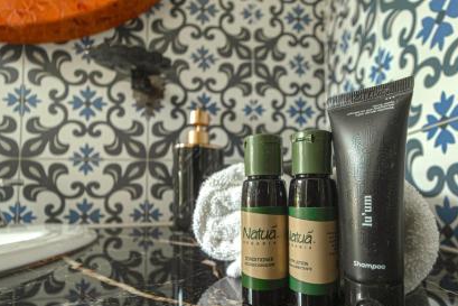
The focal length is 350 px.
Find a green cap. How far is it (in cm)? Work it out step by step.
Location: (311, 151)
Edges: (309, 173), (314, 129)
Span in pixels = √((314 − 309)² + (173 − 129)²) = 44 px
Physical span ≈ 2.2 cm
Depth = focal length × physical span ÷ span in pixels = 350 × 2.2 ÷ 44 = 17.5 cm
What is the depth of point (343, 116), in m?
0.17
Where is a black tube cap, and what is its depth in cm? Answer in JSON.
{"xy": [375, 304], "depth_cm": 16.1}
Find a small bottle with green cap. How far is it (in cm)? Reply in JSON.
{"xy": [311, 223], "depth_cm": 17.5}
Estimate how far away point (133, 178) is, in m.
0.47
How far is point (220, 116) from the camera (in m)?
0.49
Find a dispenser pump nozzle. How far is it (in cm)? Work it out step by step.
Location: (198, 127)
Edges: (198, 108), (198, 144)
Span in pixels = 144 − 108 = 36 px
Physical span ≈ 4.1 cm
Depth = focal length × physical span ÷ span in pixels = 350 × 4.1 ÷ 36 = 39.9 cm
